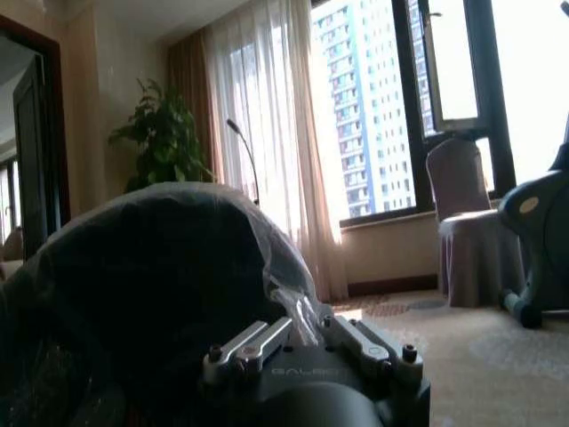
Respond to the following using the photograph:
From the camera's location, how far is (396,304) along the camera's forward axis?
209.4 centimetres

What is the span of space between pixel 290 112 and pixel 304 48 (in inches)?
18.50

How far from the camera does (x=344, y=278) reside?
2.612 meters

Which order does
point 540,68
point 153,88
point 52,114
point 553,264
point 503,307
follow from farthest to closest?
point 153,88 → point 52,114 → point 540,68 → point 503,307 → point 553,264

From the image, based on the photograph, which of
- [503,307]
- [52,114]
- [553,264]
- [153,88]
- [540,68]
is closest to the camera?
[553,264]

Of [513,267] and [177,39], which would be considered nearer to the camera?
[513,267]

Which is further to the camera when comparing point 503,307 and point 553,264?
point 503,307

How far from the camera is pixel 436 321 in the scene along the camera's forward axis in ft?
5.254

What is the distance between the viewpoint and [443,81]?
234.9 cm

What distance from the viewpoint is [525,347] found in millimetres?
1147

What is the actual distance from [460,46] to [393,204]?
1127 mm

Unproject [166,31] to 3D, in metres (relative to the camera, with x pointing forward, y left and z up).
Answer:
(3.033, 1.273, 1.500)

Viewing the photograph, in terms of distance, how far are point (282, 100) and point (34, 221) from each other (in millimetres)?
2496

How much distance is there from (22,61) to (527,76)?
14.240 feet

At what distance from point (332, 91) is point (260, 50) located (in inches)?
32.52

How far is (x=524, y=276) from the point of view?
1647mm

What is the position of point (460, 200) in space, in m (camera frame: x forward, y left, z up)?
(2.176, -1.318, 0.112)

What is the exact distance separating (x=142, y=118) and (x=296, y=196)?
1.448 meters

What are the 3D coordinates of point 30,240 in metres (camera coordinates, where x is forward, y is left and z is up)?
(2.732, 2.448, -0.145)

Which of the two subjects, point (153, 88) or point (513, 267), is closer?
point (513, 267)

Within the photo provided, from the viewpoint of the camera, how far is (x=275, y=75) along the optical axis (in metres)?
2.915

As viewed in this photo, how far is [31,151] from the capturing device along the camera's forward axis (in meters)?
2.670

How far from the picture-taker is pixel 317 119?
106.39 inches
